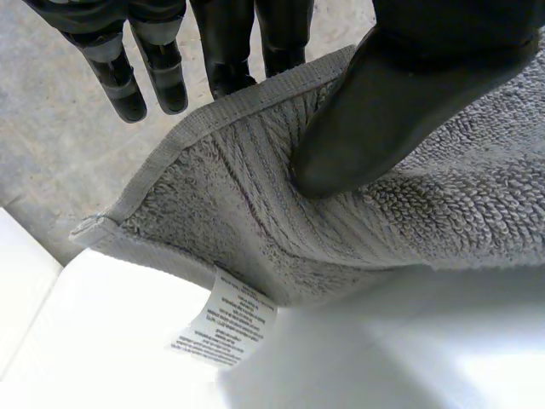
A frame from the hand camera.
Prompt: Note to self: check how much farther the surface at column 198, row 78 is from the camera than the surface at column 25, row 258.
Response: 8.4 centimetres

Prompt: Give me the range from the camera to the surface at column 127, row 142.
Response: 60.1 centimetres

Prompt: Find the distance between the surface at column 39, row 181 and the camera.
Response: 57.4 centimetres

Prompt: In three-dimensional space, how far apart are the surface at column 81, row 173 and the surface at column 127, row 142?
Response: 9.7 centimetres

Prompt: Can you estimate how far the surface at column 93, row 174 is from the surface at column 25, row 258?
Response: 17.3 centimetres

